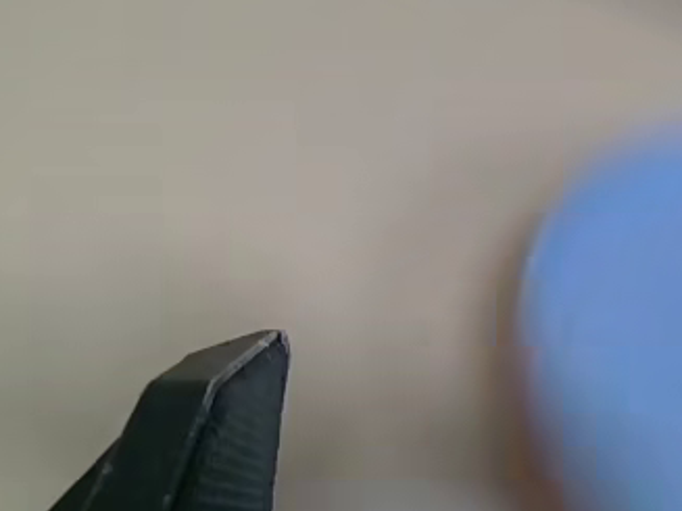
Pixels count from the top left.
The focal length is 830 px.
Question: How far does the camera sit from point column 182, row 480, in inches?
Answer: about 2.7 inches

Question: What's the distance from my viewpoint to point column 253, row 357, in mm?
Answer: about 90 millimeters

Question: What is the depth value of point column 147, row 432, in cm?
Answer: about 7.2 centimeters

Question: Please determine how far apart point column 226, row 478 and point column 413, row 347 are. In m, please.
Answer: about 0.120 meters

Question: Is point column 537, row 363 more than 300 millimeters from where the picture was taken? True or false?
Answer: false

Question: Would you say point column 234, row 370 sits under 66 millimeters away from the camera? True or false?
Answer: false

